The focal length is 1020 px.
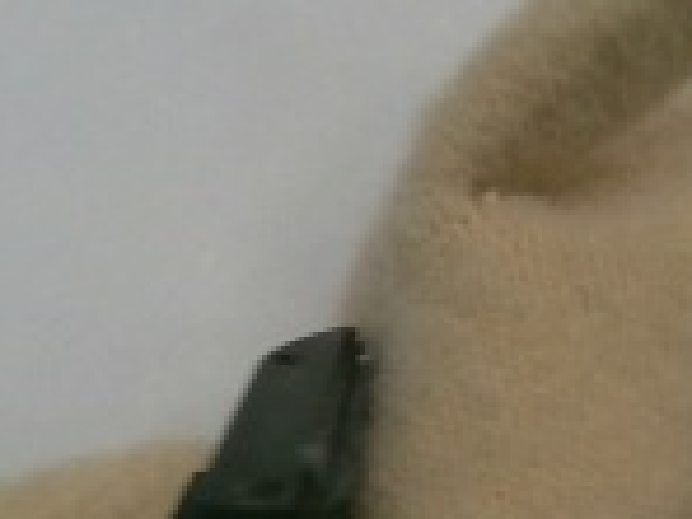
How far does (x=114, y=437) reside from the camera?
12.3cm

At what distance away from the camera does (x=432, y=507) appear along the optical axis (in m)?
0.081

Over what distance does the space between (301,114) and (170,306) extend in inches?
1.32

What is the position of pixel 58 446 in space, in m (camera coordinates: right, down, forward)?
(-0.033, 0.022, 0.122)

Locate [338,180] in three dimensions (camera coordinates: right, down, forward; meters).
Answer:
(0.000, -0.010, 0.139)

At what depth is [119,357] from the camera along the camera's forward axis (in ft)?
0.418

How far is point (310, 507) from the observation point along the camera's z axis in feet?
0.233

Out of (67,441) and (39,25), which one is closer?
(67,441)

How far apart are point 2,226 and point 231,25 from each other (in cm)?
4.3

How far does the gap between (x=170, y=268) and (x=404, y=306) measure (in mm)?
49

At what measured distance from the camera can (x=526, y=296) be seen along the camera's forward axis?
8.9 centimetres

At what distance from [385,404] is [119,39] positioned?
8.4cm

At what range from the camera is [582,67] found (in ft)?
0.308

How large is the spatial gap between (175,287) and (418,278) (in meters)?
0.048

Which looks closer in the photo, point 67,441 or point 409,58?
point 67,441

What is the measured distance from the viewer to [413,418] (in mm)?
86

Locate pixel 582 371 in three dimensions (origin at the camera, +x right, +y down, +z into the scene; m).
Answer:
(0.021, 0.010, 0.086)

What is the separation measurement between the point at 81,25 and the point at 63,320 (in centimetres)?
4.6

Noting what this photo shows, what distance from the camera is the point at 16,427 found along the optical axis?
0.405 feet

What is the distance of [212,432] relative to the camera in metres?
0.121
